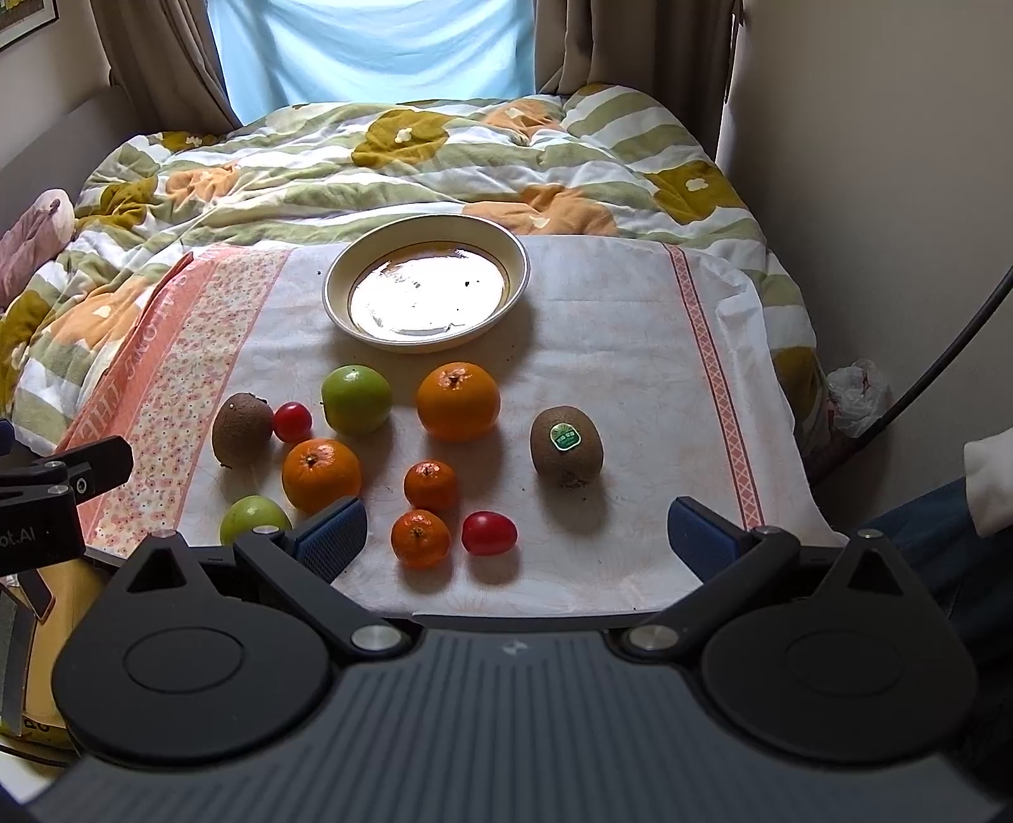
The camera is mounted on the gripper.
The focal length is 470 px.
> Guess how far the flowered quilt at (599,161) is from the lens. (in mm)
approx. 910 millimetres
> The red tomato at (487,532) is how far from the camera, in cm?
approx. 29.7 centimetres
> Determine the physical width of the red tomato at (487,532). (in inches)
approx. 1.4 inches
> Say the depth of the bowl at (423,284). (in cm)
approx. 46.7 centimetres
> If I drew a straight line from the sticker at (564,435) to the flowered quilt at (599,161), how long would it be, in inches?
approx. 31.3 inches
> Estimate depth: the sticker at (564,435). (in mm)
approx. 322 millimetres
